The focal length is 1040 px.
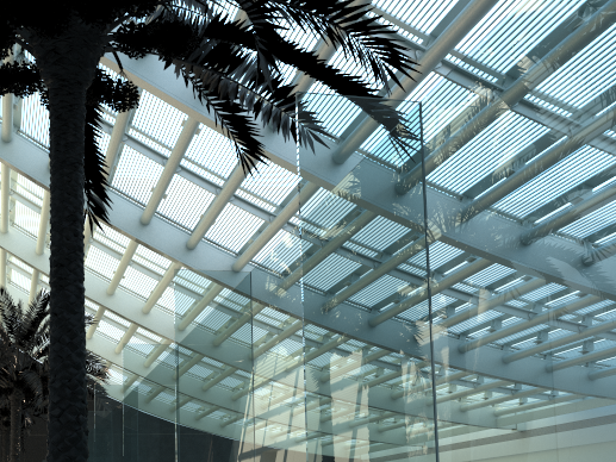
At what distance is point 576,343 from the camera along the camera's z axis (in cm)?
297

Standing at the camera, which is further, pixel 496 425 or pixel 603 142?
pixel 496 425

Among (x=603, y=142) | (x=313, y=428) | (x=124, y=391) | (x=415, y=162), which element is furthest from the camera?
(x=124, y=391)

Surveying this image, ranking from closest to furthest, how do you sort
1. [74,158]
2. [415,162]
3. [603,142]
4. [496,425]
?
[603,142] < [496,425] < [415,162] < [74,158]

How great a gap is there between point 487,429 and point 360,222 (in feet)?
3.18

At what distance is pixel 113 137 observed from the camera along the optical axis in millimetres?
16395

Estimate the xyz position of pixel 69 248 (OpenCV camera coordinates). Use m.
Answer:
(-1.62, 0.12, 7.04)

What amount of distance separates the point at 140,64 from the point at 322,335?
1029 cm

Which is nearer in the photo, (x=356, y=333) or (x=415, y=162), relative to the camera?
(x=356, y=333)

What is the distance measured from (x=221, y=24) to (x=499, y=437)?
4979mm

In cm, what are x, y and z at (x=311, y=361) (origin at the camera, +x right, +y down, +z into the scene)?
(1, 48, 379)

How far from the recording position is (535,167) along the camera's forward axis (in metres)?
3.28

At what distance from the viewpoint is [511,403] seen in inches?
130

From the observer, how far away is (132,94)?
7.98m

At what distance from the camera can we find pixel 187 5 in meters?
9.05

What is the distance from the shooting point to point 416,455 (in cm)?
380

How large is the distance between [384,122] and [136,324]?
21.6 metres

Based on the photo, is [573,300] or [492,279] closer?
[573,300]

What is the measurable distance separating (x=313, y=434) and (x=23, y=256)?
21.9m

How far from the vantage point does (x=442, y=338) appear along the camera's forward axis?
3851mm

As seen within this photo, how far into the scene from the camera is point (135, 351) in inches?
366

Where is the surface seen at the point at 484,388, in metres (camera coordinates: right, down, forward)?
(0.60, 0.53, 3.50)

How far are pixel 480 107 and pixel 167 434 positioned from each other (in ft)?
20.4
